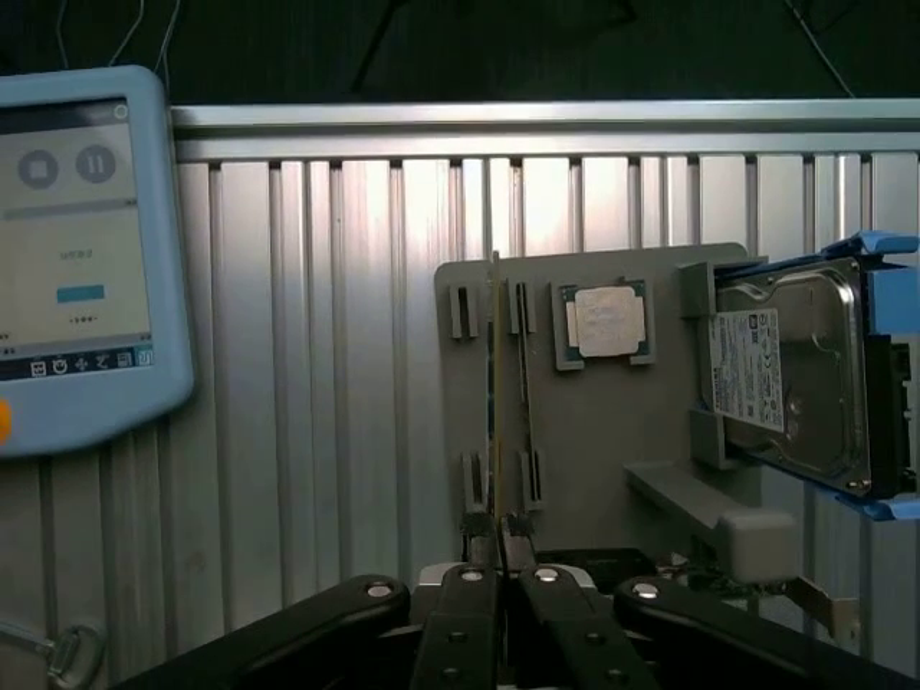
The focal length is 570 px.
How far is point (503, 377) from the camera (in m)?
0.367
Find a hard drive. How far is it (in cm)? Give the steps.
Location: (810, 394)
Endpoints: (803, 260), (808, 479)
Apparent size = sqrt((808 - 803)**2 + (479 - 260)**2) = 219 px
True size ~ 10.3 cm
Distance from the camera = focal length * true size / apparent size = 570 * 10.3 / 219 = 26.8 cm
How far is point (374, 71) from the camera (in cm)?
120.0
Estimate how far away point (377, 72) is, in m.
1.200
